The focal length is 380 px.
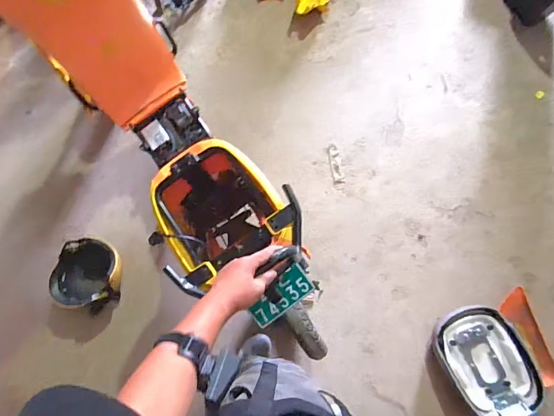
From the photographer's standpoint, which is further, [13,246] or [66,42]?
[13,246]

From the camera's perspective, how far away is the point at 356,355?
138.5 centimetres

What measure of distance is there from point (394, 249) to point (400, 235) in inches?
2.31

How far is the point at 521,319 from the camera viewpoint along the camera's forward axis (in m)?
1.36

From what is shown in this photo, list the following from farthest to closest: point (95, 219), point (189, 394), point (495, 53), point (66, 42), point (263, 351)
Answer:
point (495, 53) → point (95, 219) → point (263, 351) → point (66, 42) → point (189, 394)

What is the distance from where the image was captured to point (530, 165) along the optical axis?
5.553 ft

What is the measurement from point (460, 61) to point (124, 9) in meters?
1.38

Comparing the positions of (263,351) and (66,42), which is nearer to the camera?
(66,42)

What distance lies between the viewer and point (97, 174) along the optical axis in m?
1.51

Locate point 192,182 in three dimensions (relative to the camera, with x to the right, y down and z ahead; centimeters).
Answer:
(-26.7, -7.8, 115.6)

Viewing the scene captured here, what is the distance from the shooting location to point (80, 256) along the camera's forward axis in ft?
4.11

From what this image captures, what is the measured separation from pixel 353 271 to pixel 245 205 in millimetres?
521

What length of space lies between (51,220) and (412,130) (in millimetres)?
1545

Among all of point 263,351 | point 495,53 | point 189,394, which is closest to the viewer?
point 189,394

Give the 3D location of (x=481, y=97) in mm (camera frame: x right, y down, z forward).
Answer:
(860, -464, 1712)

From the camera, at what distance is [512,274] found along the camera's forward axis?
150.3cm

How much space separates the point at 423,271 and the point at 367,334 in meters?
0.33

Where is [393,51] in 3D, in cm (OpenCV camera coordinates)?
(50.8, -69.4, 177.0)

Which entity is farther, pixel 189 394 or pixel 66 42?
pixel 66 42

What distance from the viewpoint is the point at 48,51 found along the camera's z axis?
1.08 m

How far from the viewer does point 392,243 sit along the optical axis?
148.3 centimetres

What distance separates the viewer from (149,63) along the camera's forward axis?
1.23 meters

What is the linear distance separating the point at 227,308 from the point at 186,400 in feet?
0.46
